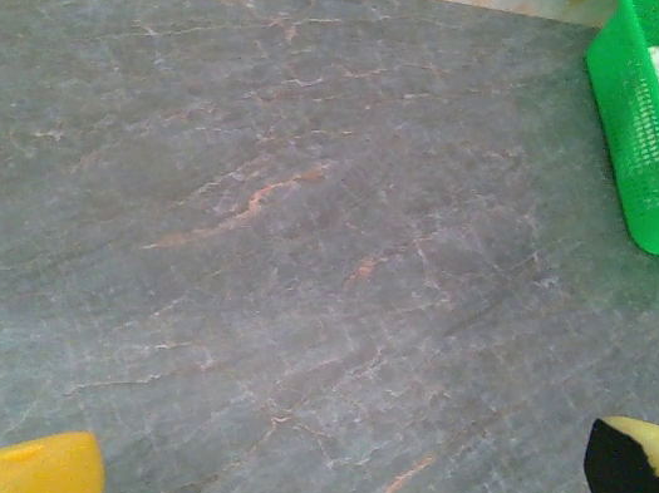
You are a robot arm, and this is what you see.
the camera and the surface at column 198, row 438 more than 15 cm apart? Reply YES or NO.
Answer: YES.
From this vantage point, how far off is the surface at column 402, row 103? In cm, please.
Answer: About 52.8 cm.
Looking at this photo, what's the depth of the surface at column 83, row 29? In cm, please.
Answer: 43.6 cm from the camera.
